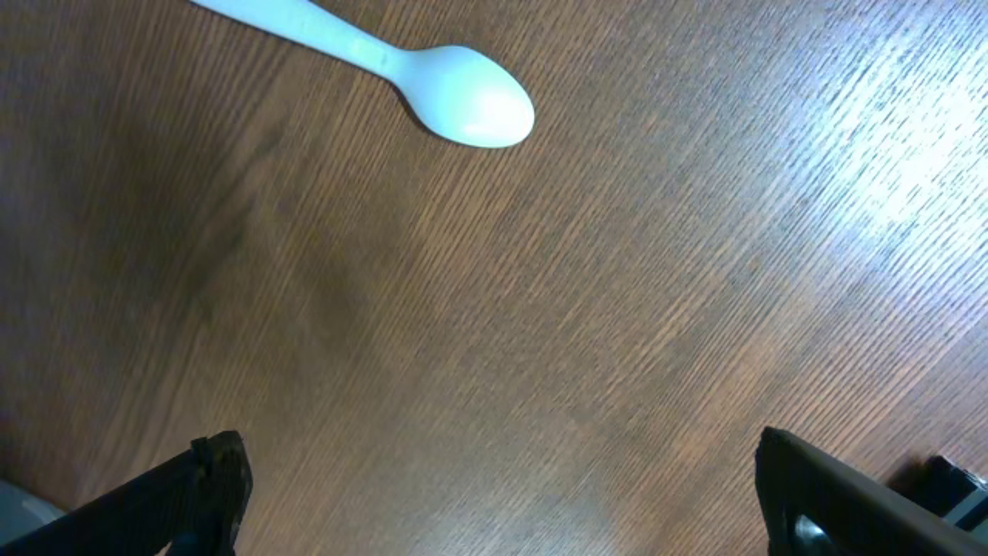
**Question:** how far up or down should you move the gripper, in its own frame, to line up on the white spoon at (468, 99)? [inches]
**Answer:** up 2.1 inches

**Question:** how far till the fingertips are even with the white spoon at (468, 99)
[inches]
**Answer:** 5.1 inches

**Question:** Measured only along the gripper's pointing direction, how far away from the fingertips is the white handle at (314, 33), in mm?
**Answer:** 144 millimetres

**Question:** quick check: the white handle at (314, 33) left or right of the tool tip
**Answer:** left

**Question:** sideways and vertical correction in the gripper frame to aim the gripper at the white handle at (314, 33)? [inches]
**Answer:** left 2.7 inches, up 3.0 inches

